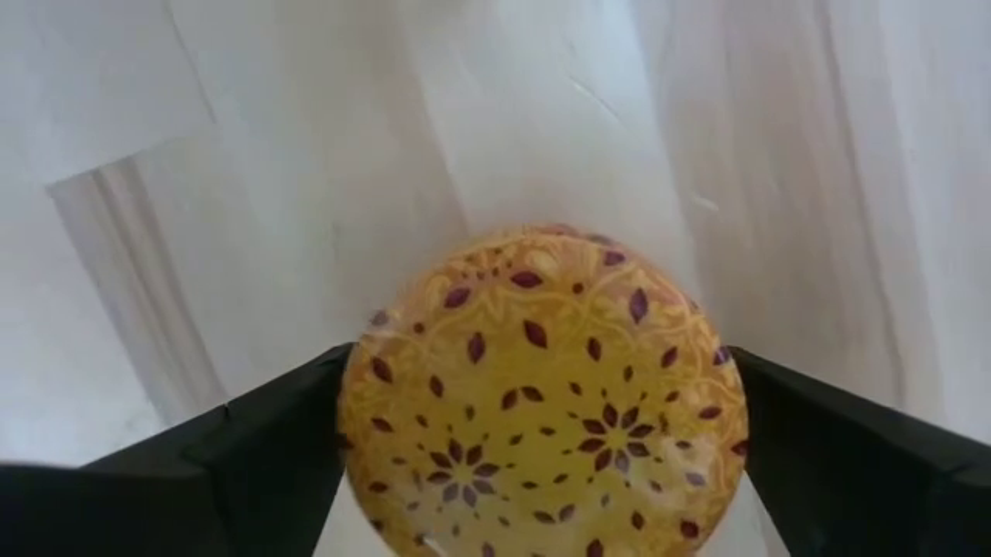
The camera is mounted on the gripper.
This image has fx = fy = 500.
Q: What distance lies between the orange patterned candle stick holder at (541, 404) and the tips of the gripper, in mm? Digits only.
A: 35
